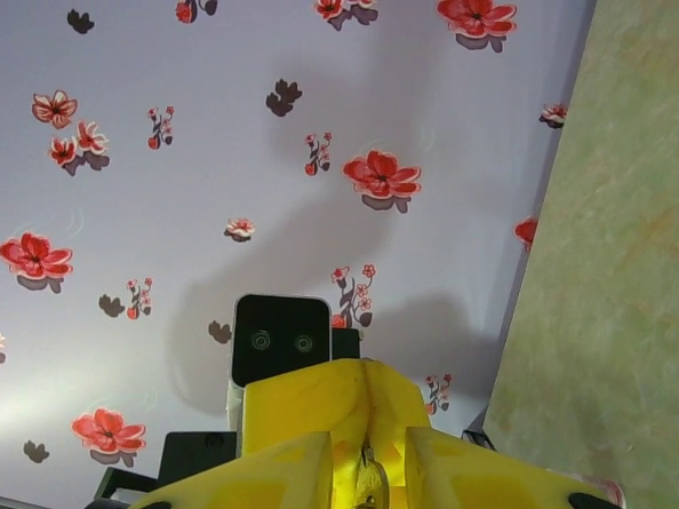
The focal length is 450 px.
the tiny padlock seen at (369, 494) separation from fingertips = 12mm
